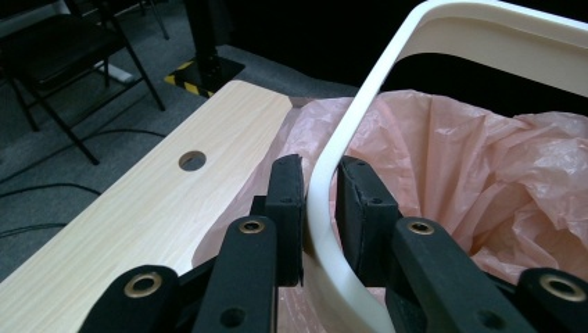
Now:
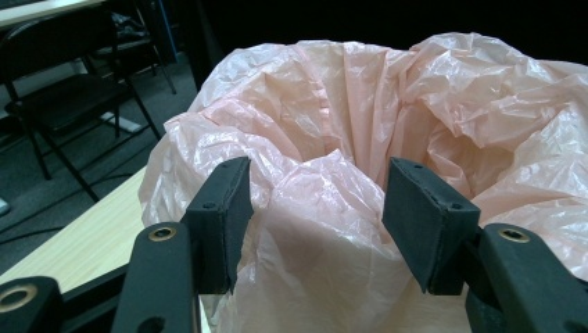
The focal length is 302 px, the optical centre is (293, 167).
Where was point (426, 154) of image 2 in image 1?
[504, 227]
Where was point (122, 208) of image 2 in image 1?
[134, 199]
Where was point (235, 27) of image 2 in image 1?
out of view
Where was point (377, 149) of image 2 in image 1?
[454, 218]
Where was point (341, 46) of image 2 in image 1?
[429, 99]
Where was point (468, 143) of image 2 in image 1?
[570, 238]
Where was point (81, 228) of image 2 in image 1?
[92, 220]
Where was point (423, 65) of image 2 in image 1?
[536, 147]
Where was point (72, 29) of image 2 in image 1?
out of view
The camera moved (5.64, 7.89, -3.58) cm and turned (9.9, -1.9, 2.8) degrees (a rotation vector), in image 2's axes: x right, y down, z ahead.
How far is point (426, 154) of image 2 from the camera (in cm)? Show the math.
Match in image 1: (504, 227)
Lens distortion: small
Corrected for the turn = (504, 227) rotated by (-9.9, 1.9, -2.8) degrees = (534, 274)
Parallax in y = 274 - 154 = 120 px
Pixels from centre = 274 - 167 = 107 px
Depth = (focal length * move down - pixels from centre * move ahead) / parallax = (302 * 7.89 - 107 * (-3.58)) / 120 = (2382.78 - (-383.06)) / 120 = 2765.84 / 120 = 23.0 cm
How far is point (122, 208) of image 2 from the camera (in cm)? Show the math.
Match in image 1: (134, 199)
Lens distortion: small
Corrected for the turn = (134, 199) rotated by (-9.9, 1.9, -2.8) degrees = (144, 260)
Parallax in y = 260 - 208 = 52 px
Pixels from centre = 260 - 167 = 93 px
Depth = (focal length * move down - pixels from centre * move ahead) / parallax = (302 * 7.89 - 93 * (-3.58)) / 52 = (2382.78 - (-332.94)) / 52 = 2715.72 / 52 = 52.2 cm
